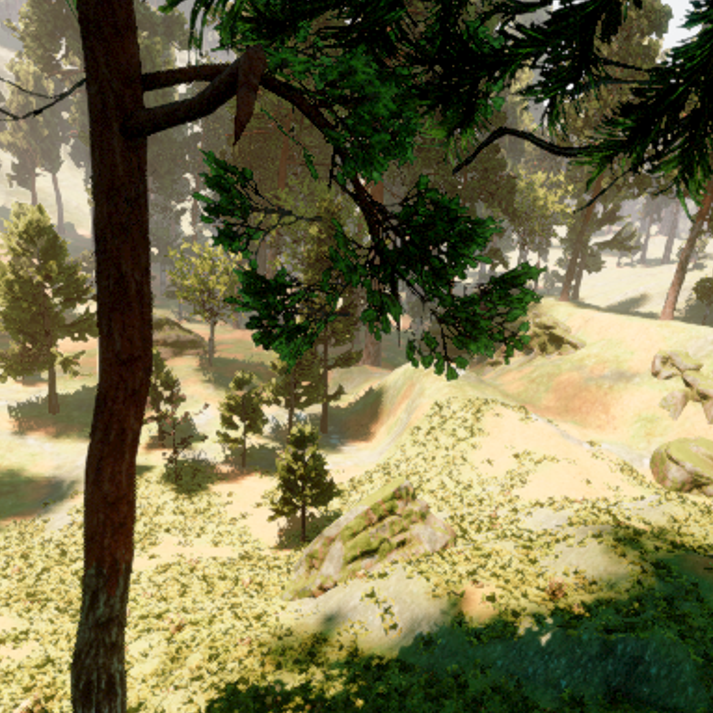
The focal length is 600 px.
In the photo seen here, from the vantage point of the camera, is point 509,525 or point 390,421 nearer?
point 509,525

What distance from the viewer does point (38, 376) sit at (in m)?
53.2

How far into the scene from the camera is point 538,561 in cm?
1904

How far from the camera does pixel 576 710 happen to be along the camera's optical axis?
12951 millimetres

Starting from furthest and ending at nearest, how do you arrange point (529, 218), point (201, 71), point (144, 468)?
1. point (529, 218)
2. point (144, 468)
3. point (201, 71)

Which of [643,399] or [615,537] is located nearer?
[615,537]

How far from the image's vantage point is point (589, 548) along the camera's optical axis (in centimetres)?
1842

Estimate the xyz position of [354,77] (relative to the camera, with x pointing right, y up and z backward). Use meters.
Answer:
(0.04, 2.48, -5.89)

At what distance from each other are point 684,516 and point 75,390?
150 ft

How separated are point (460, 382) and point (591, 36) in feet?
118

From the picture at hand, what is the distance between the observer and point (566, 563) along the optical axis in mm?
18124

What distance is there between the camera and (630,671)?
13.2 m

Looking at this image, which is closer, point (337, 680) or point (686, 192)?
point (337, 680)

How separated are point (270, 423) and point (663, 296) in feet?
162

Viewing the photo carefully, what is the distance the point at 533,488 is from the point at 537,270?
24966 millimetres

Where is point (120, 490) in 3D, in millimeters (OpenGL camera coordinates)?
(-2791, -1671, -7466)

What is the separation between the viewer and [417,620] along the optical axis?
17.2 m

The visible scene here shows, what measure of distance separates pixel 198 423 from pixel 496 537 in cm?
2760

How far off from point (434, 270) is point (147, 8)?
9366 centimetres

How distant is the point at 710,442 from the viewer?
111ft

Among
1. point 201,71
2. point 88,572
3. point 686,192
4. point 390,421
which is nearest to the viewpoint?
point 201,71

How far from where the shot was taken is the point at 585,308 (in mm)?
55985

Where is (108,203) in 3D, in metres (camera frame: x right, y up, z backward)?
(-2.41, 1.45, -6.64)
